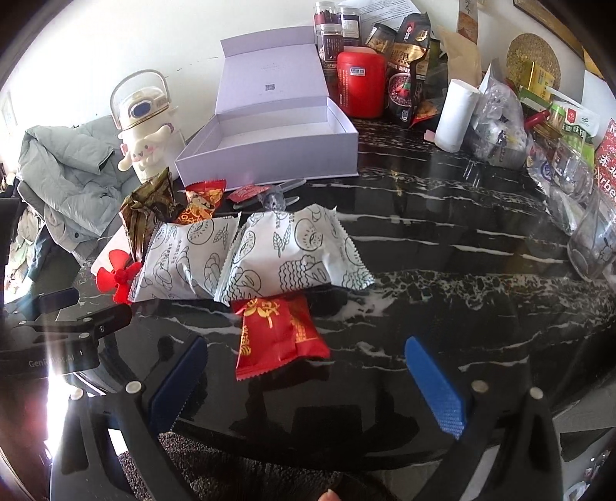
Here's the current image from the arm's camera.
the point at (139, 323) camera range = 17.5 cm
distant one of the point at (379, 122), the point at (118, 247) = The point at (379, 122)
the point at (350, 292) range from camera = 18.0 cm
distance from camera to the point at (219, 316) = 17.6 cm
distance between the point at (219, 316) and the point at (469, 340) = 19.6 cm
